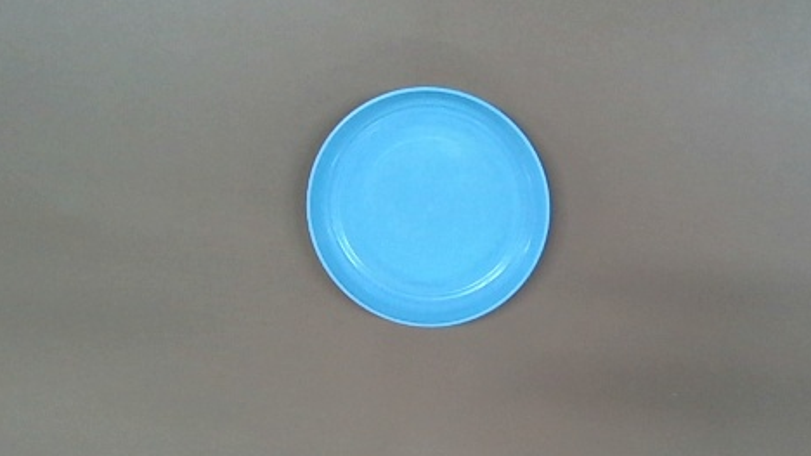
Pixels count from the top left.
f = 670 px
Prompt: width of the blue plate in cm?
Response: 20.2

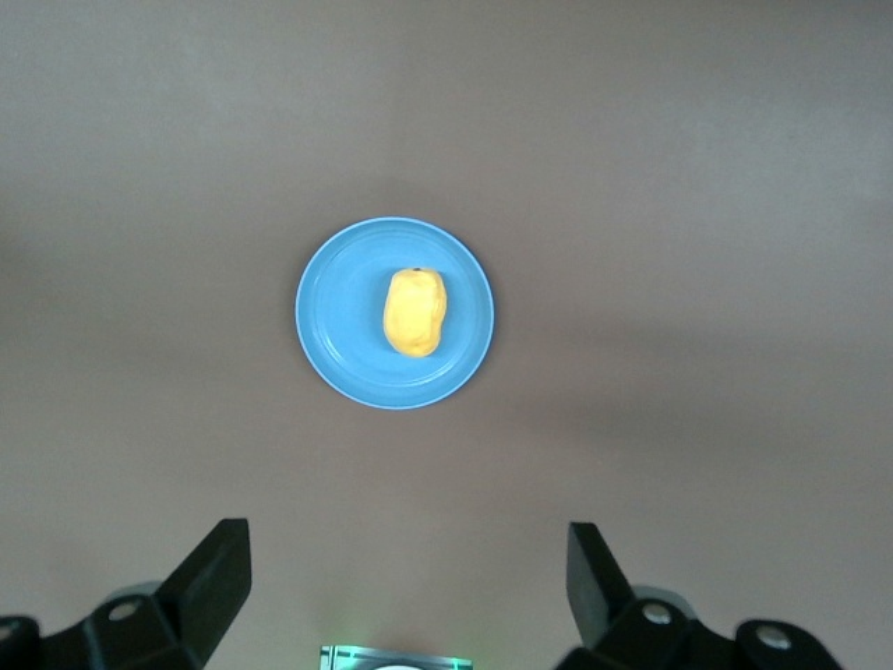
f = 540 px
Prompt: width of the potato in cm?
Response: 5.7

